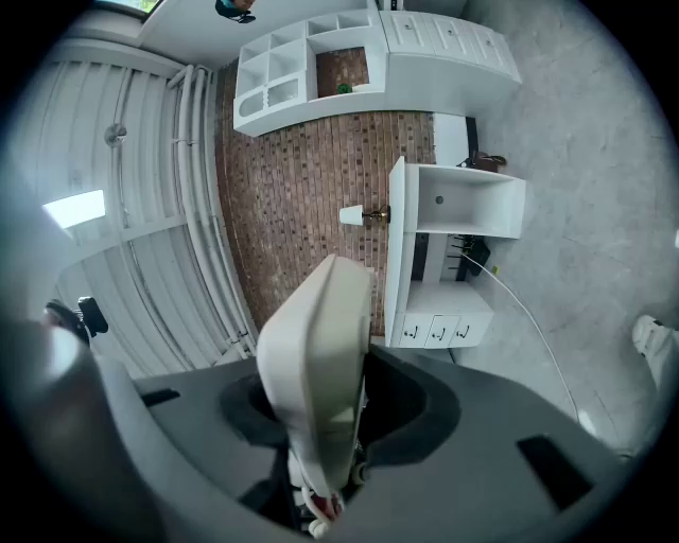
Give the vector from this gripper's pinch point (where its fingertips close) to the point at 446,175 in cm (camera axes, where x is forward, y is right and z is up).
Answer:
(61.4, 60.3, 58.0)

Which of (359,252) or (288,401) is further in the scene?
(359,252)

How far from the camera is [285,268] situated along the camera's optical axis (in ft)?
5.339

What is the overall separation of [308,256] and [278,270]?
16.02 inches

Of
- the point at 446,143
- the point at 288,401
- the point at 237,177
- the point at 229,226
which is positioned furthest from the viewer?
the point at 229,226

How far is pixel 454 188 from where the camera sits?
0.939 meters

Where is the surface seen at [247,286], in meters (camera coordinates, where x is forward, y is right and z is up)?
(1.861, -1.158, -0.218)

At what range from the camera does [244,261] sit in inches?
67.59

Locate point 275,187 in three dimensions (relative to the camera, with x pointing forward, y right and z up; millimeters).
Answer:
(1321, -588, 760)

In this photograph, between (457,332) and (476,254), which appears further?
(476,254)

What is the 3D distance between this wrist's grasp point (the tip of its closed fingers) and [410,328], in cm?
103.6

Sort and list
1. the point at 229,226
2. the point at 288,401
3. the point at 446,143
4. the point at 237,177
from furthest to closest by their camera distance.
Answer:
the point at 229,226, the point at 237,177, the point at 446,143, the point at 288,401

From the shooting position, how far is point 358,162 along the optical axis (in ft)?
3.677

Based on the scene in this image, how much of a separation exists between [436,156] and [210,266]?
2.320 m

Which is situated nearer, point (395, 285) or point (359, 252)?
point (395, 285)

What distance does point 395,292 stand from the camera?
0.885m

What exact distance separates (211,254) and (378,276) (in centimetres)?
172.9

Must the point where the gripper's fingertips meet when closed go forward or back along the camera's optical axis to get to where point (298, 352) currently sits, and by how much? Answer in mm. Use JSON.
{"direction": "back", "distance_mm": 55}

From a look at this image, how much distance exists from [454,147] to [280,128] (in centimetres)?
145.0

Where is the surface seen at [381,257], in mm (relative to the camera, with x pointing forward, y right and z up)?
(1375, 370, 110)

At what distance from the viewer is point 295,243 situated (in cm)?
149.7

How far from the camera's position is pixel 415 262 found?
125.9cm

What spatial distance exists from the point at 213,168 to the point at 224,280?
1272mm

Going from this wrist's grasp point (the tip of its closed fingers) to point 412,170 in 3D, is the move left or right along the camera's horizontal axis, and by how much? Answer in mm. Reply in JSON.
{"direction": "right", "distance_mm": 335}

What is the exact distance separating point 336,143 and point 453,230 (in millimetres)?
1083

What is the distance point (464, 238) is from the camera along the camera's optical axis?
108.3 cm

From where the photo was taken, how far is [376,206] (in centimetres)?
122.4
